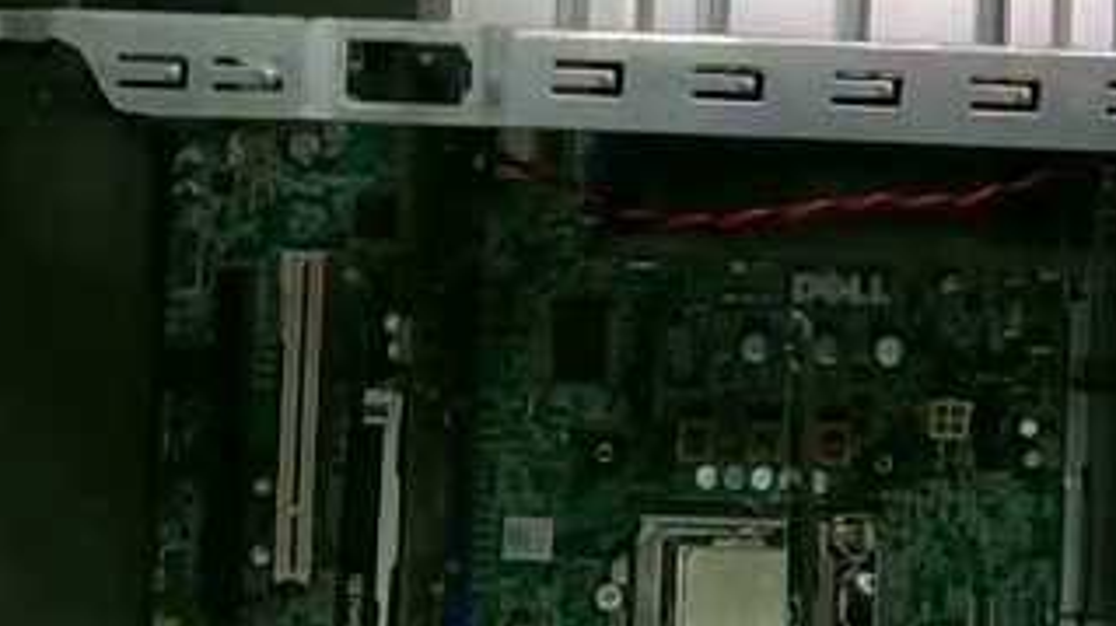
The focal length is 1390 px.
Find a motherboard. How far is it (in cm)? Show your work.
Position in the image: (659, 393)
Edges: (155, 546), (1056, 588)
Span in the image = sqrt((1056 - 155)**2 + (588 - 546)**2) = 902 px
Real span ~ 24.2 cm
Depth = focal length * real span / span in the image = 1390 * 24.2 / 902 = 37.3 cm
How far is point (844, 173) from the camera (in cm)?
22.9
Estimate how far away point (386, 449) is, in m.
0.301
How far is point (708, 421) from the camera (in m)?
0.366
